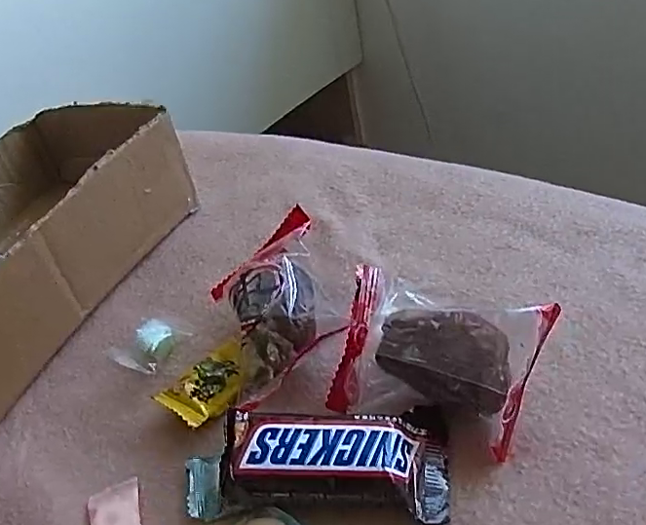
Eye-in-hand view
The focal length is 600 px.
3D dist the spot at pixel 565,37 to the spot at pixel 472,83 (millimeters):
141
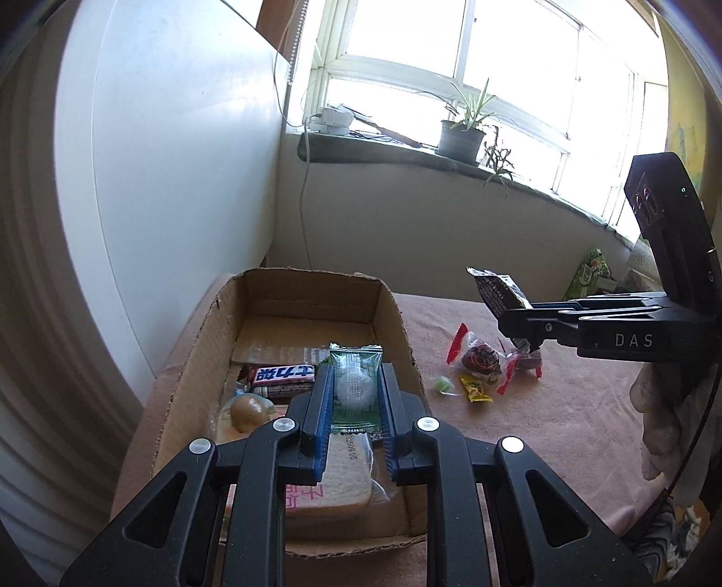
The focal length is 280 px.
3D dist the spot at pixel 296,192 to the spot at pixel 258,281 (millimeters):
494
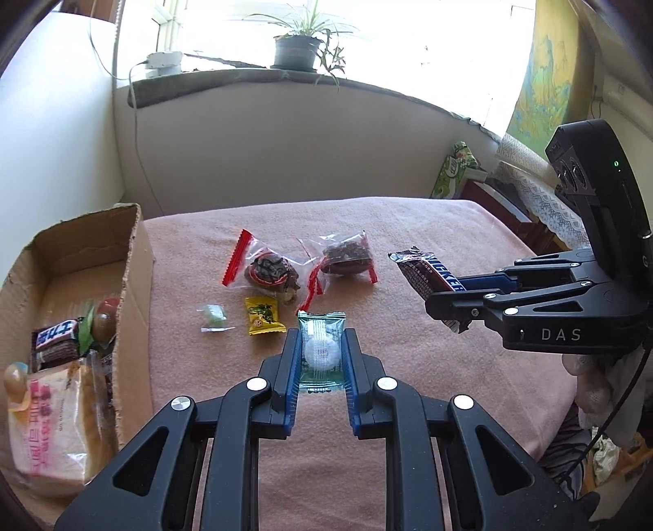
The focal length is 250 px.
3D dist the spot at pixel 330,275 to the spot at pixel 418,313 (millimeters):
95
